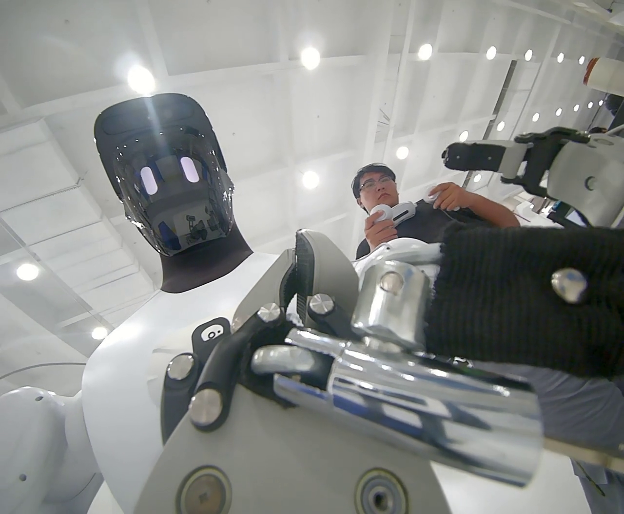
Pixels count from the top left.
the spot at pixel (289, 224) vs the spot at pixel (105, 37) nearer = the spot at pixel (105, 37)
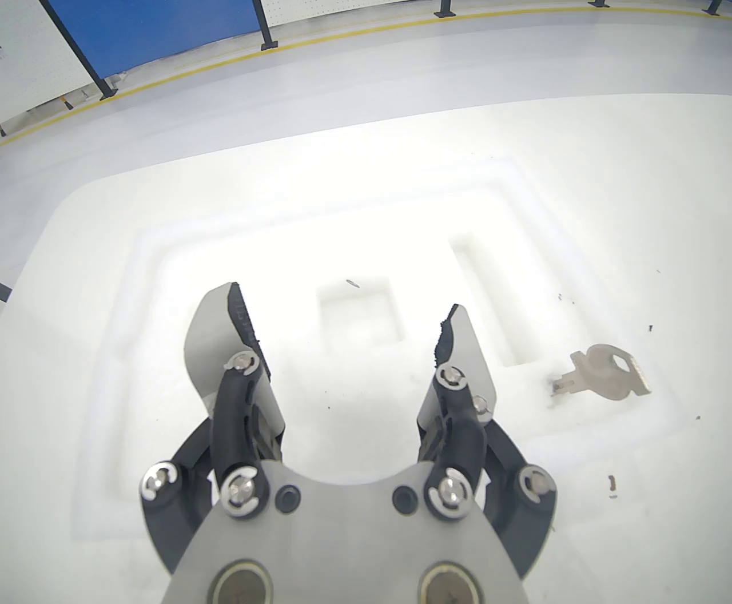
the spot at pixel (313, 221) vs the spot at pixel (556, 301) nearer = the spot at pixel (556, 301)
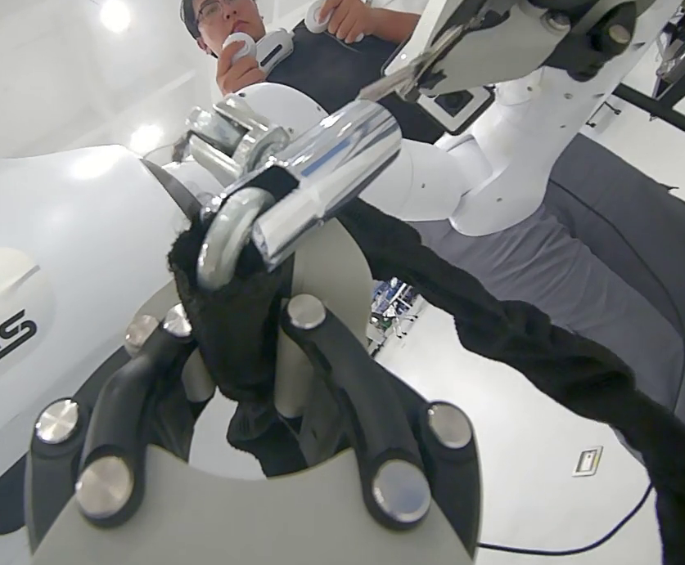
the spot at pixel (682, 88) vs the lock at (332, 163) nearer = the lock at (332, 163)
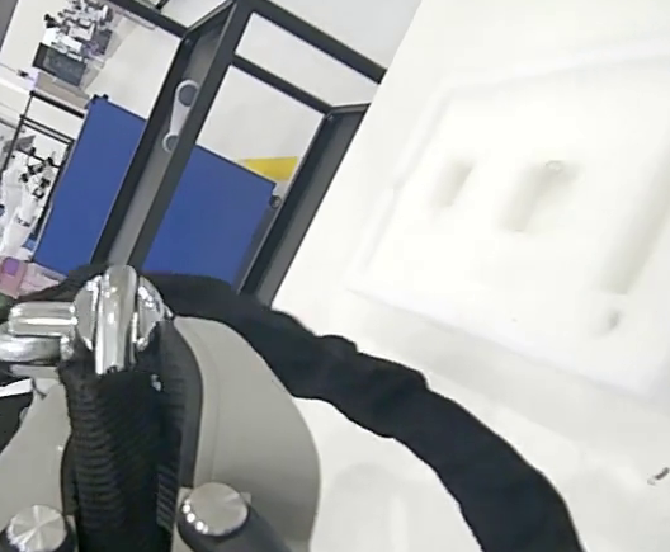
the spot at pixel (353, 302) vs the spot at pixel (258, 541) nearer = the spot at pixel (258, 541)
